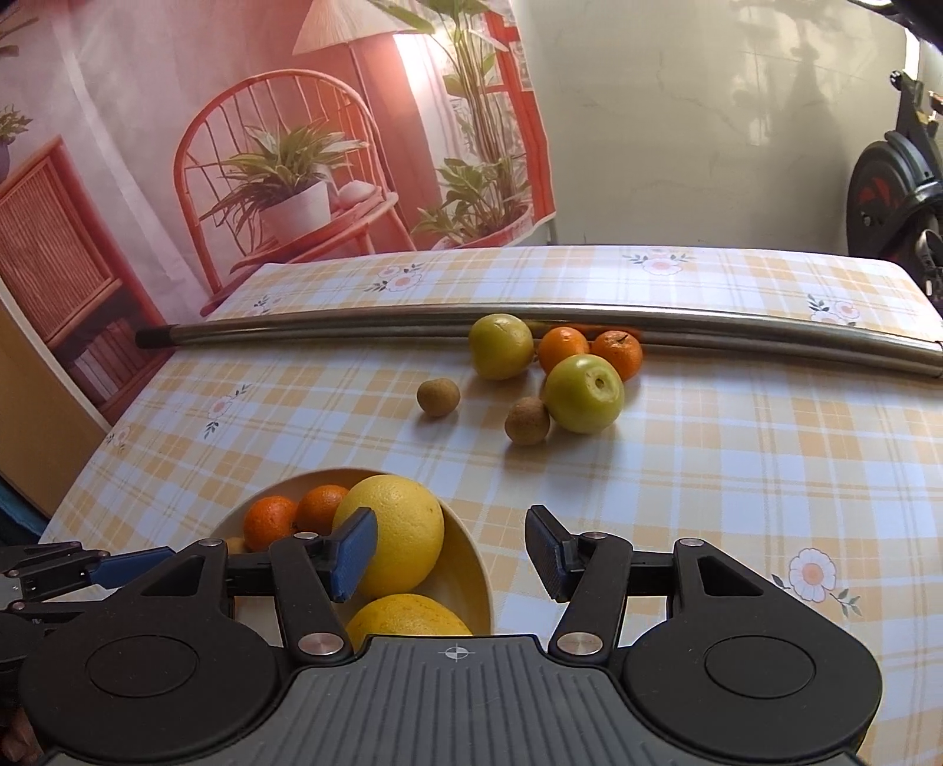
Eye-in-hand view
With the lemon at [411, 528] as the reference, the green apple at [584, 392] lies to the right in the picture.
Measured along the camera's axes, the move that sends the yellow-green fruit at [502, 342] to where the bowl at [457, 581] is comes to 31 mm to the left, 129 mm down and 84 mm back.
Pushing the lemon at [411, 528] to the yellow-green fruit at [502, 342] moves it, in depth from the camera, farther
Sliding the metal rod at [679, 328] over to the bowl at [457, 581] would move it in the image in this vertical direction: down.
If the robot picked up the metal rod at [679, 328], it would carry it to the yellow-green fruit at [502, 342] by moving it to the left in the frame.
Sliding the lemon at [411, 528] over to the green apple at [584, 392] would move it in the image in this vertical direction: up.
